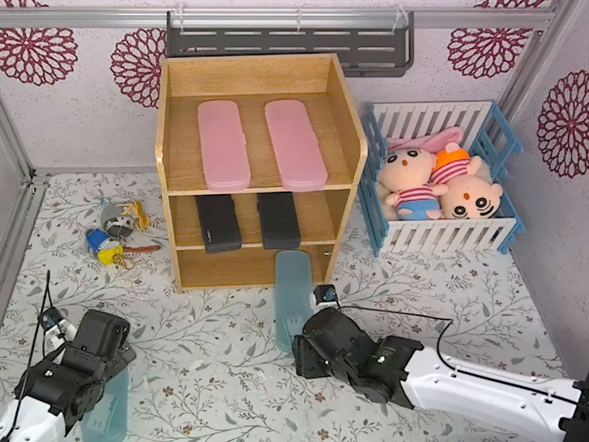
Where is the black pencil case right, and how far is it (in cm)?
(281, 206), 92.5 cm
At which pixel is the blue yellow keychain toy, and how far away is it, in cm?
(109, 251), 102.8 cm
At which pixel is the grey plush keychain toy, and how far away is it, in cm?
(117, 225), 105.5 cm
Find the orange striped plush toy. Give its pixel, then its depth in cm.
(465, 191), 101.0 cm
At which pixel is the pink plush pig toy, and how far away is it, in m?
(406, 167), 1.035 m
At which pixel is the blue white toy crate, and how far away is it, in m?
(490, 135), 1.154 m
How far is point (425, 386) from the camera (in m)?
0.562
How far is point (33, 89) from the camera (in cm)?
109.1
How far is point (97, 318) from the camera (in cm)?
64.3
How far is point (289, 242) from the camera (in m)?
0.881
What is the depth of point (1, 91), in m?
1.094
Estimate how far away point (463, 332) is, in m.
0.956
